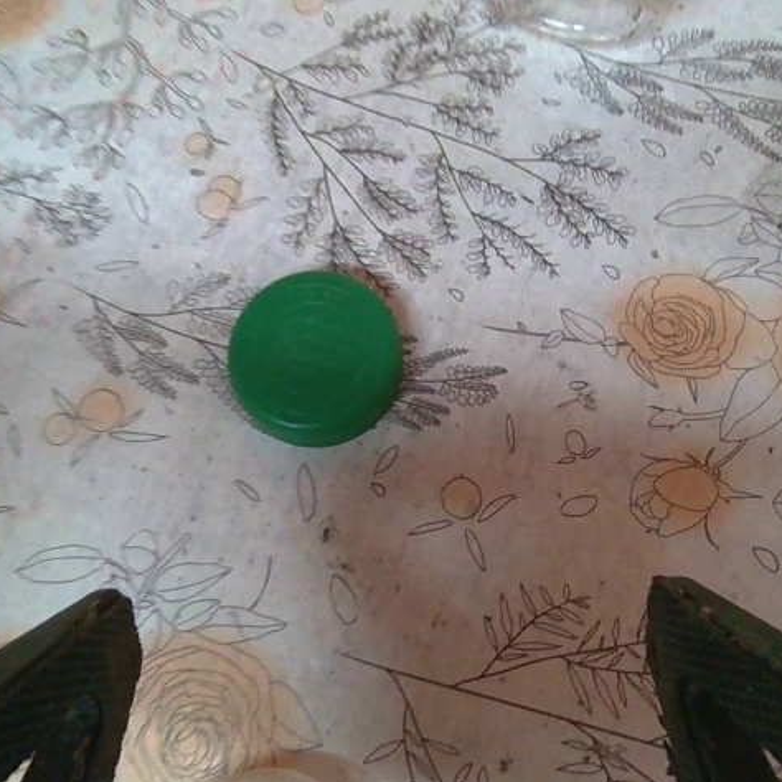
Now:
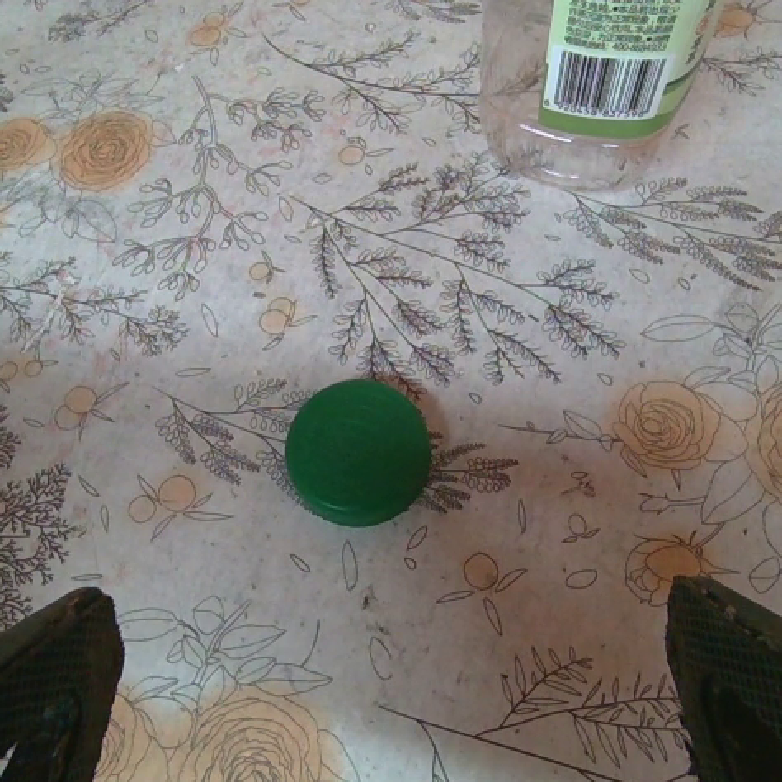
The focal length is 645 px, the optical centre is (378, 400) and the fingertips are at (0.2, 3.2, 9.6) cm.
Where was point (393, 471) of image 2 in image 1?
[357, 381]
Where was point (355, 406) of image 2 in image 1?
[312, 305]
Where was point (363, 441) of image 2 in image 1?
[321, 345]
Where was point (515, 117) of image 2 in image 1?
out of view
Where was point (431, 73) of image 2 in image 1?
out of view
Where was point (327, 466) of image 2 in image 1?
[279, 376]
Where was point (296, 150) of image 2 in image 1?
out of view
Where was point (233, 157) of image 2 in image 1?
[163, 3]
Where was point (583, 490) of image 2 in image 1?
[582, 403]
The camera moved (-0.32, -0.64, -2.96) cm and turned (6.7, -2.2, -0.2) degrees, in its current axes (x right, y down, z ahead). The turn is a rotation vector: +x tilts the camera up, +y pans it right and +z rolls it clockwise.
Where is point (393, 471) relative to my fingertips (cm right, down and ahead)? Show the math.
Match in image 1: (357, 381)
Lens distortion: small
Without the rotation = (357, 381) rotated by (-6.7, 2.2, 0.2) degrees = (382, 457)
Parallax in y = 457 - 471 = -14 px
Pixels from centre = 457 - 400 = 57 px
Depth = (focal length * move down - pixels from centre * move ahead) / parallax = (645 * (-0.64) - 57 * (-2.96)) / (-14) = (-412.8 - (-168.72)) / (-14) = -244.08 / (-14) = 17.4 cm
Right of the camera = (x - centre x) * depth / focal length = (393 - 378) * 17.4 / 645 = 0.4 cm
Down from the camera = (y - centre y) * depth / focal length = (471 - 400) * 17.4 / 645 = 1.9 cm
Offset = (right, down, depth) - fingertips = (0.4, 1.9, 17.4) - (0.2, 3.2, 9.6) = (0.2, -1.3, 7.8) cm
Between the fingers? no
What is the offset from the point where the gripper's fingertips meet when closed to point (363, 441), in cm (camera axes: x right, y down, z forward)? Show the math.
Match in image 1: (321, 345)
Lens distortion: small
Without the rotation = (321, 345) rotated by (-6.7, 2.2, 0.2) degrees = (346, 420)
Parallax in y = 420 - 441 = -21 px
Pixels from centre = 420 - 400 = 20 px
Depth = (focal length * move down - pixels from centre * move ahead) / parallax = (645 * (-0.64) - 20 * (-2.96)) / (-21) = (-412.8 - (-59.2)) / (-21) = -353.6 / (-21) = 16.8 cm
Right of the camera = (x - centre x) * depth / focal length = (363 - 378) * 16.8 / 645 = -0.4 cm
Down from the camera = (y - centre y) * depth / focal length = (441 - 400) * 16.8 / 645 = 1.1 cm
Offset = (right, down, depth) - fingertips = (-0.4, 1.1, 16.8) - (0.2, 3.2, 9.6) = (-0.6, -2.1, 7.2) cm
Between the fingers? no
